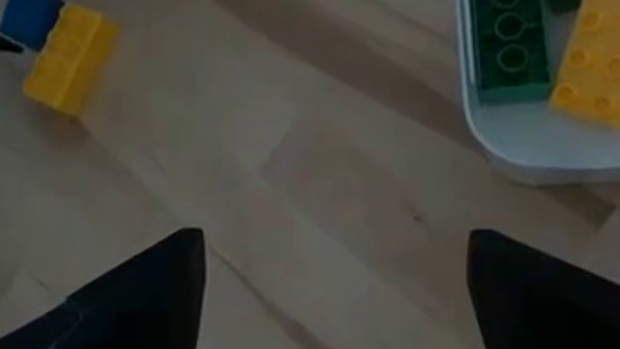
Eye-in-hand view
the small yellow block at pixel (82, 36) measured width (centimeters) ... 3
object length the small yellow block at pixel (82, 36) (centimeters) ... 6
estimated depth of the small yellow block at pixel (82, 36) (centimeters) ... 35
